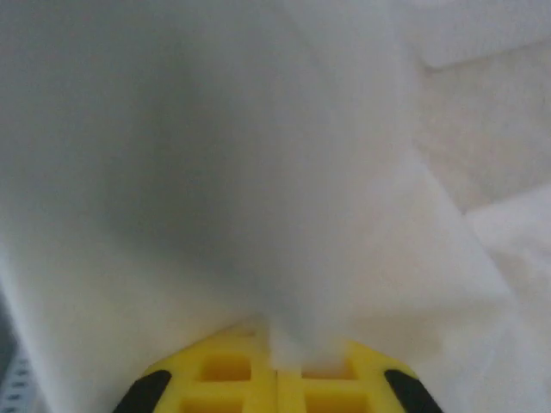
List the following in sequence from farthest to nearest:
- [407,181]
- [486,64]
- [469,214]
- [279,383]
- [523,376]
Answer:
[486,64] > [407,181] > [469,214] > [523,376] > [279,383]

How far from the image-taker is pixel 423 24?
36.5cm

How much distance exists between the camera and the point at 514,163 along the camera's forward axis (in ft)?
1.057

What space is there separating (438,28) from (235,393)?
42.4 centimetres

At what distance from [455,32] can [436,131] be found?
0.111 m

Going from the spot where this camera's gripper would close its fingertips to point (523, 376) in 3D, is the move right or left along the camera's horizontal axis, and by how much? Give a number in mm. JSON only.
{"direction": "right", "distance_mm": 170}

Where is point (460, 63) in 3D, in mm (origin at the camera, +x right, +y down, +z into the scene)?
(236, -181, 419)

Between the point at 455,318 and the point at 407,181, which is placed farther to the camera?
the point at 407,181

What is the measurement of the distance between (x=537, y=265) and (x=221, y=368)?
11.61 inches

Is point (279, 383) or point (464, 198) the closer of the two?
point (279, 383)

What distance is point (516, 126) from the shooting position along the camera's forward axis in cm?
34.6

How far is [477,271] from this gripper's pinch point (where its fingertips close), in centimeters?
24.8

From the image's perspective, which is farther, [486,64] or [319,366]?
[486,64]

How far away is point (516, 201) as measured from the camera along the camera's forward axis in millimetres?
300

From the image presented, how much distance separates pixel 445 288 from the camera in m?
0.273

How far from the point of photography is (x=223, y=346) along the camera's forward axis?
0.074 meters

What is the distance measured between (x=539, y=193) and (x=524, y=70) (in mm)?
178

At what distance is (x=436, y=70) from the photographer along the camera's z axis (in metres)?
0.426

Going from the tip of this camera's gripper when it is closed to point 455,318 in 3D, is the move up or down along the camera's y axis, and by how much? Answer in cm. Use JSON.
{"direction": "down", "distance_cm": 5.1}

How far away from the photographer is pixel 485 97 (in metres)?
0.379

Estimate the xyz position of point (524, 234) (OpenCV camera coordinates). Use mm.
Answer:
(214, 23, 282)

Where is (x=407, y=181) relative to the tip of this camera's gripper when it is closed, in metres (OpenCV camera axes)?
(0.137, -0.061, 0.250)

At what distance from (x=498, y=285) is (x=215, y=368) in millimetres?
273

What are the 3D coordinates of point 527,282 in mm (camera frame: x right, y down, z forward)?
(199, 58, 261)

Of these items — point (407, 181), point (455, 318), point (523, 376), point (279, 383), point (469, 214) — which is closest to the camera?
point (279, 383)

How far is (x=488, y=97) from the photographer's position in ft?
1.240

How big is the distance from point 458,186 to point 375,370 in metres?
0.311
